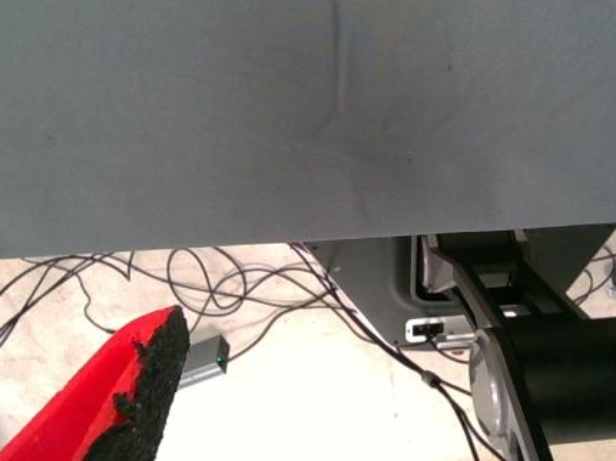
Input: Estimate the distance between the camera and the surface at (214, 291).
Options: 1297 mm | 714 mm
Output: 1297 mm
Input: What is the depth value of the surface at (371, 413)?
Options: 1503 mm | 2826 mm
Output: 1503 mm
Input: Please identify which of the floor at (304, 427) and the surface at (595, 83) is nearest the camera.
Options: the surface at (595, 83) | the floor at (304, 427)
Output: the surface at (595, 83)
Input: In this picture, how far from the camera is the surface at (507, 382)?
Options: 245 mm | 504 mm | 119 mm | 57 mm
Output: 504 mm
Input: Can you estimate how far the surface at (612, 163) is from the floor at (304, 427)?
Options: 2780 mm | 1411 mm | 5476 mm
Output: 1411 mm
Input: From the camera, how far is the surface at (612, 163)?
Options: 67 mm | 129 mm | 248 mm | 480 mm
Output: 248 mm
